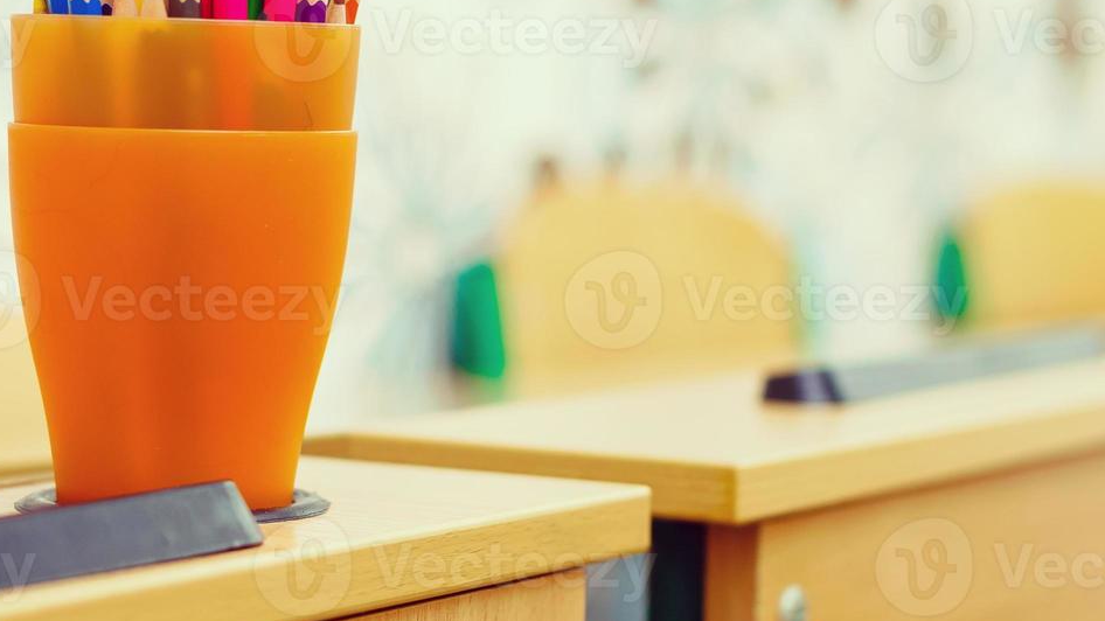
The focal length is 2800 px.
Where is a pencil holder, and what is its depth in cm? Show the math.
Pixel: (181, 242)
Edge pixels: (171, 486), (185, 22)
Size in the image = √((185 - 171)² + (486 - 22)²) = 464 px
Real size ≈ 10.0 cm
Distance from the camera = focal length · real size / size in the image = 2800 · 10.0 / 464 = 60.3 cm
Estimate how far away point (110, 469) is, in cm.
60.1
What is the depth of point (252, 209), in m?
0.61
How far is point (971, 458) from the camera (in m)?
0.81
